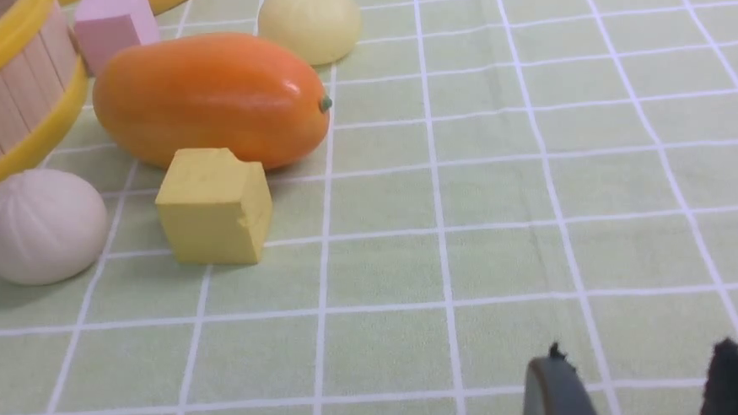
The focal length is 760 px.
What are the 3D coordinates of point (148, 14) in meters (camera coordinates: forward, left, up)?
(0.429, 0.124, 0.108)

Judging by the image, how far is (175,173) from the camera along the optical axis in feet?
1.01

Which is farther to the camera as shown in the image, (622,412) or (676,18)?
(676,18)

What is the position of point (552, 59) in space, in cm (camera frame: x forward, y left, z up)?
(39.1, -9.2, 7.4)

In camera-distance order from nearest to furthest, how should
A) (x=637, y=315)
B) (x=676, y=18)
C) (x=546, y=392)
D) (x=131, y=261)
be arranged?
1. (x=546, y=392)
2. (x=637, y=315)
3. (x=131, y=261)
4. (x=676, y=18)

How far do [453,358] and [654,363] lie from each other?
0.07 m

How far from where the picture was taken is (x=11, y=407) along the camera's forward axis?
272mm

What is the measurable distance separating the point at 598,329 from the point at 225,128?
0.551ft

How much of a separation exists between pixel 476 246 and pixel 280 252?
3.14 inches

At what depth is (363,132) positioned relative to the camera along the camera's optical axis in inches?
14.46

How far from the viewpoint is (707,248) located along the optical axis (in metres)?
0.29

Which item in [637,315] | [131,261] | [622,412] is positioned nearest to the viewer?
[622,412]

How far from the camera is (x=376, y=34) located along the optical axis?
17.07 inches

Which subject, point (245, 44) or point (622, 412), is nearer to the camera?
point (622, 412)

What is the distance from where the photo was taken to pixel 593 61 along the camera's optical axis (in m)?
0.39

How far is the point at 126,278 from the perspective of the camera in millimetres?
313

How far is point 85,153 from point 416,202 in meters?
0.17

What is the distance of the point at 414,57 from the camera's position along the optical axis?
0.41m

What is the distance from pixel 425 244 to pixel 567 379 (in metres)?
0.20

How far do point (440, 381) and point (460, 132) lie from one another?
0.452 feet

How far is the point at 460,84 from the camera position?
1.263ft

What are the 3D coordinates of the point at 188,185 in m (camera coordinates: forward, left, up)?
(0.299, 0.071, 0.009)

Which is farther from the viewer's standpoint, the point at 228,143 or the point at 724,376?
the point at 228,143
